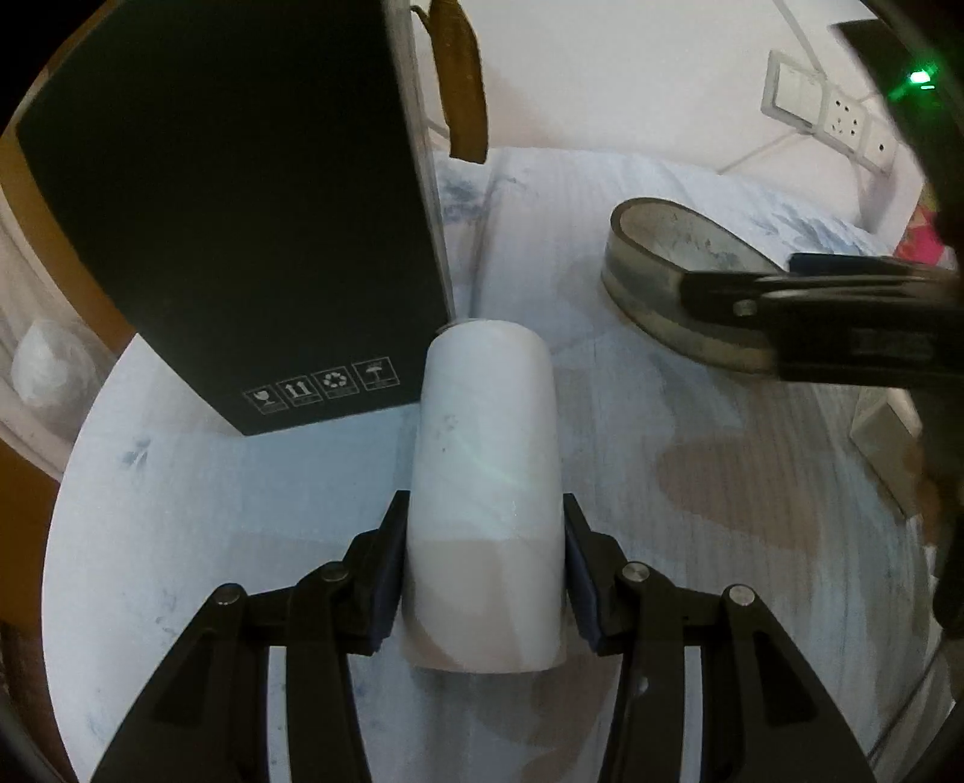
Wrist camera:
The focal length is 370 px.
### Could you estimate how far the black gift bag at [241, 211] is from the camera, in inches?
The camera is 2.8 inches from the black gift bag at [241, 211].

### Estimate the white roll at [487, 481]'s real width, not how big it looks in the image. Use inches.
Somewhere near 1.5 inches.

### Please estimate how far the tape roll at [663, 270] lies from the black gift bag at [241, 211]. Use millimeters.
Roughly 151 millimeters.

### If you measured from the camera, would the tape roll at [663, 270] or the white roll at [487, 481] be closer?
The white roll, it seems.

